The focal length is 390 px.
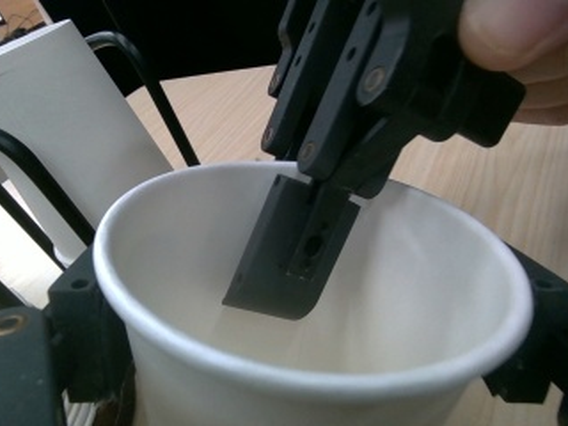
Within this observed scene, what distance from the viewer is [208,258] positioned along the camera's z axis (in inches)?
3.86

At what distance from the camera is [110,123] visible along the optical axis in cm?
15.6

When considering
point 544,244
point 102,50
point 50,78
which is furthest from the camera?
point 102,50

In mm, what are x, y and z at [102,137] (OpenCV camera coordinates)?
(-75, -31, 152)

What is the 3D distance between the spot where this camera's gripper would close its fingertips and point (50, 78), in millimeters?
106

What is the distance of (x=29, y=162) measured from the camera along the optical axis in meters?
0.124

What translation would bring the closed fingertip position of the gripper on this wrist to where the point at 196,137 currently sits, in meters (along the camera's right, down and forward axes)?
(-0.090, -0.083, 0.271)

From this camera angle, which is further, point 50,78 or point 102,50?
point 102,50

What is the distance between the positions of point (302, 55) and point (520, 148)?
0.183 meters

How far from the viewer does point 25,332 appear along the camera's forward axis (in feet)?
0.191

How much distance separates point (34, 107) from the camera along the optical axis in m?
0.133

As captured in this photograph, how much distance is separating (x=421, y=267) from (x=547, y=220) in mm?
142

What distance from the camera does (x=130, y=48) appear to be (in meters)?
0.165

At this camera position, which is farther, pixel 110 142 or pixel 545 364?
pixel 110 142

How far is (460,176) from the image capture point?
0.776 feet

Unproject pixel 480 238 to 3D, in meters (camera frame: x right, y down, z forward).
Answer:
(0.039, 0.005, 0.080)

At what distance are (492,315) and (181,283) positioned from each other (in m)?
0.065

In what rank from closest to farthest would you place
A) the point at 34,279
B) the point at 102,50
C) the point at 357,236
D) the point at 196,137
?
the point at 357,236 → the point at 34,279 → the point at 196,137 → the point at 102,50

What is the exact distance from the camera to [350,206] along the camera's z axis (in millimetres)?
90

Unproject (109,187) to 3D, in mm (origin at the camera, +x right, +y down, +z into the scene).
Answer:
(-74, -11, 157)

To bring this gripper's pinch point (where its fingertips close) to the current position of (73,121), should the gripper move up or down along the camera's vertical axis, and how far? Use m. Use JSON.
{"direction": "up", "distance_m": 0.042}

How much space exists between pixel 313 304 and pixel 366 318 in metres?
0.016

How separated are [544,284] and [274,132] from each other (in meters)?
0.083

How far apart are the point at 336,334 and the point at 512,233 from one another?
131 millimetres

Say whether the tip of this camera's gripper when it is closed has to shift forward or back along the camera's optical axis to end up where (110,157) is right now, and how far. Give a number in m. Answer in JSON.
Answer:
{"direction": "forward", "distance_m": 0.043}

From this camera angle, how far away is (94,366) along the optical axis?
0.070 meters

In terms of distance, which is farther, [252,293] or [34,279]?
[34,279]
